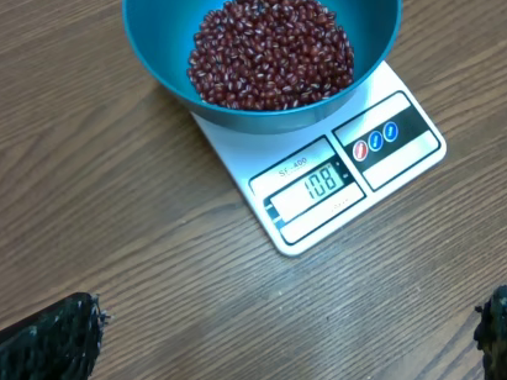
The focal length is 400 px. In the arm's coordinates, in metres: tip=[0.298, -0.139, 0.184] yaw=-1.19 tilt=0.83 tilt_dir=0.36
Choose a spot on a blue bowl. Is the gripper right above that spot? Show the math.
Blue bowl: at (158, 14)
Spot straight below the gripper: (286, 326)
Offset right in the image ≈ -0.089 m
Offset up in the image ≈ 0.191 m
Image right, in the arm's axes = (cos(yaw), sin(yaw)) = (cos(-1.19), sin(-1.19)) = (0.372, -0.928)
Image up, in the arm's axes = (-sin(yaw), cos(yaw)) = (0.928, 0.372)
Move = offset right × image right + offset up × image up = -0.089 × (0.372, -0.928) + 0.191 × (0.928, 0.372) = (0.144, 0.154) m
New position = tip + move = (0.298, -0.139) + (0.144, 0.154) = (0.442, 0.015) m
Distance to move = √(0.144² + 0.154²) = 0.211 m
Lined up (within 0.02 m)? 0.211 ≥ 0.02, so no
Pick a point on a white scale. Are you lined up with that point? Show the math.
White scale: at (395, 137)
Spot straight below the gripper: (286, 326)
Offset right in the image ≈ 0.080 m
Offset up in the image ≈ 0.134 m
Image right, in the arm's axes = (cos(yaw), sin(yaw)) = (cos(-1.19), sin(-1.19)) = (0.372, -0.928)
Image up, in the arm's axes = (-sin(yaw), cos(yaw)) = (0.928, 0.372)
Move = offset right × image right + offset up × image up = 0.080 × (0.372, -0.928) + 0.134 × (0.928, 0.372) = (0.154, -0.024) m
New position = tip + move = (0.298, -0.139) + (0.154, -0.024) = (0.452, -0.163) m
Distance to move = √(0.154² + (-0.024)²) = 0.156 m
Lined up (within 0.02 m)? 0.156 ≥ 0.02, so no
